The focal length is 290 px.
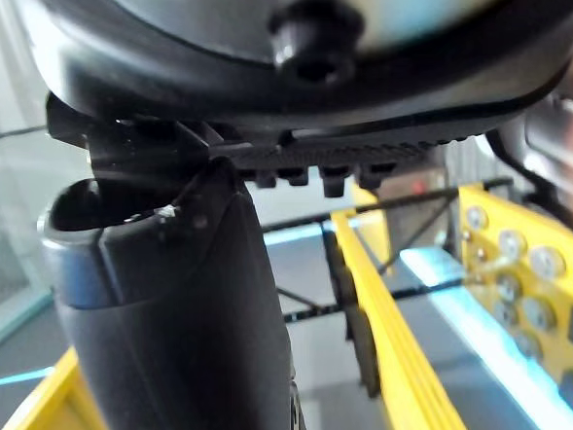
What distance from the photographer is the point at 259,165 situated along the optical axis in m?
0.09

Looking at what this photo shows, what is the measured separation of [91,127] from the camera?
0.216 feet

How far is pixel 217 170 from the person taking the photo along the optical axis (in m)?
0.07

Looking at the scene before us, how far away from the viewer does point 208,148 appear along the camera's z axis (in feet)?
0.25

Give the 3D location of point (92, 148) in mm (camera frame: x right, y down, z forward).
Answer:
(-43, -15, 65)

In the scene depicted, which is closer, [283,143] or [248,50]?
[248,50]

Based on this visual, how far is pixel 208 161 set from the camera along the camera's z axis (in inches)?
2.78

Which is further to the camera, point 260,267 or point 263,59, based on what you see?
point 260,267

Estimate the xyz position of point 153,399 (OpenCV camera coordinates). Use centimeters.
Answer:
(-2.5, 3.5, 5.5)

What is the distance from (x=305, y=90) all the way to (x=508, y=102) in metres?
0.04

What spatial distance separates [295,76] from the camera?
5.0 centimetres

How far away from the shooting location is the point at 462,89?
0.177ft

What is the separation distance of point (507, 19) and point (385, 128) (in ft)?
0.09

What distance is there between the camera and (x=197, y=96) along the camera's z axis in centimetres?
5.2

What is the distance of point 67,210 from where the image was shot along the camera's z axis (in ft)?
0.20

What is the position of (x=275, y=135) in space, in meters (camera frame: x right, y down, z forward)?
(-0.003, -0.019, 0.070)

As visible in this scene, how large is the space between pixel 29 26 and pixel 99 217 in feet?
0.12

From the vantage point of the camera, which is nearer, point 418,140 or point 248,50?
point 248,50

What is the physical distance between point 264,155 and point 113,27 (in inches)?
1.71

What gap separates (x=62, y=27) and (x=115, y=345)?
5.4cm
